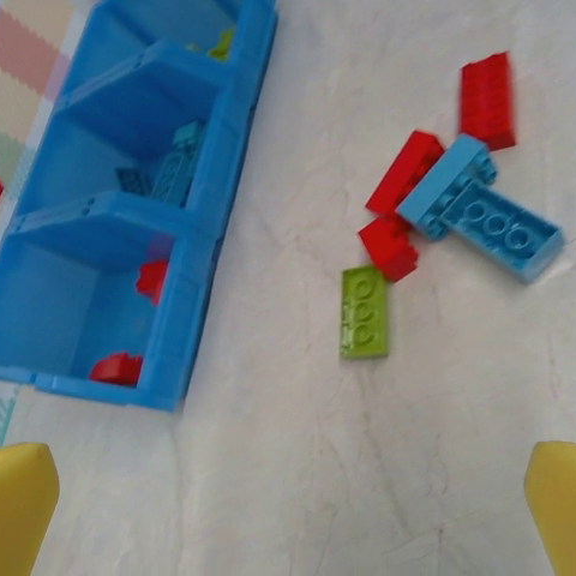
To center on the green lego, the arm must translate right.
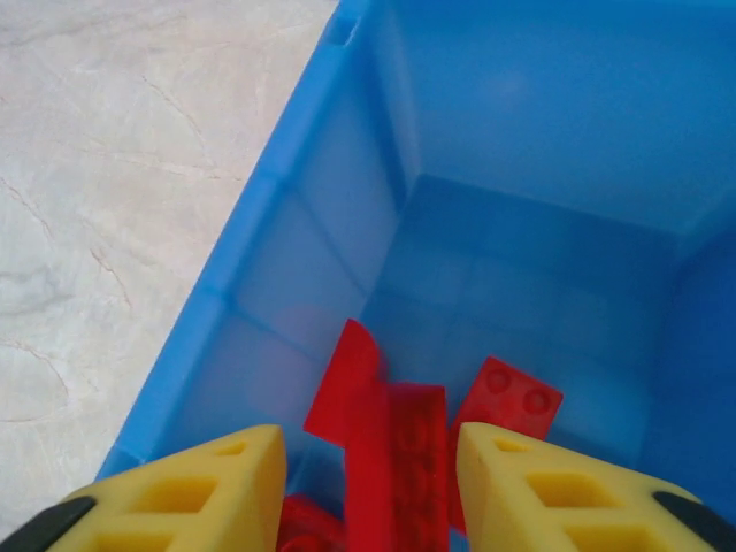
To center on the red brick seen at (397, 460), the arm must translate right.
